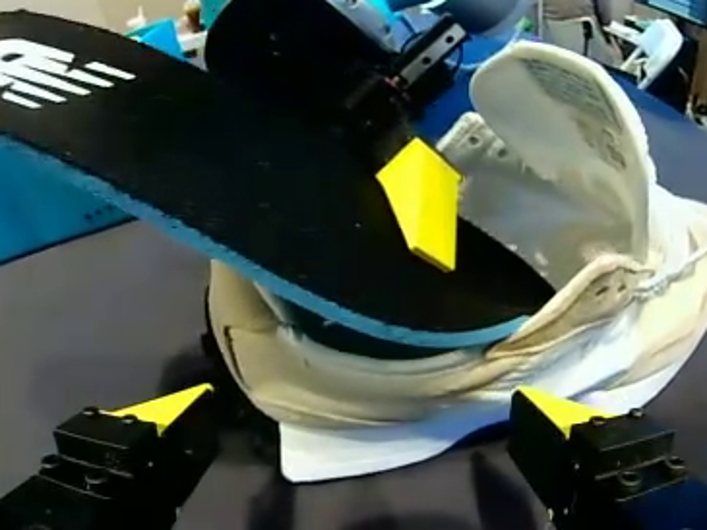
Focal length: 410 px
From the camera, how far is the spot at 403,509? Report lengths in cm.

15.8cm

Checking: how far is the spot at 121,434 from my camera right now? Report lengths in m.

0.070m

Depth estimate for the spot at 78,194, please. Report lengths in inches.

12.4in

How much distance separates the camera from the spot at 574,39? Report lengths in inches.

56.9in

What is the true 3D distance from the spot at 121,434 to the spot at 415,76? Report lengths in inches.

7.0in

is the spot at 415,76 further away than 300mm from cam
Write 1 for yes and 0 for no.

0

